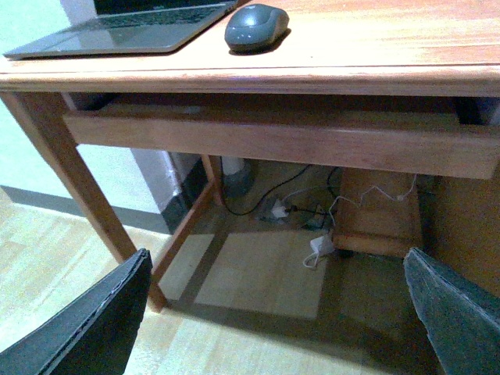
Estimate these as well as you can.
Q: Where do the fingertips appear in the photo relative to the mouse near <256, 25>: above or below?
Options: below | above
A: below
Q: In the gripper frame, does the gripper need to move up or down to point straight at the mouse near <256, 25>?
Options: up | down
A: up
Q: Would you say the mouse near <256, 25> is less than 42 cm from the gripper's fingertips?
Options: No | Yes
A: Yes
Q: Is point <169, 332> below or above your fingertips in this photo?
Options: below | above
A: below
